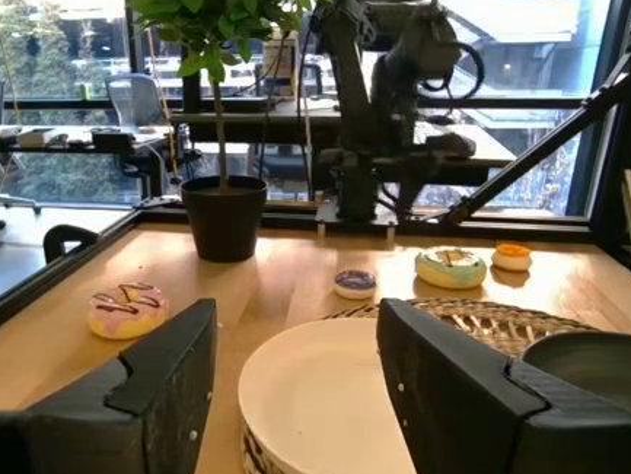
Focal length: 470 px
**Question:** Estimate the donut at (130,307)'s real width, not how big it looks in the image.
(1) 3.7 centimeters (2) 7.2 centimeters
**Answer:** 2

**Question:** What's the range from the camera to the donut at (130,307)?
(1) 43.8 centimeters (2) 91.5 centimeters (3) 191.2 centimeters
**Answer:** 1

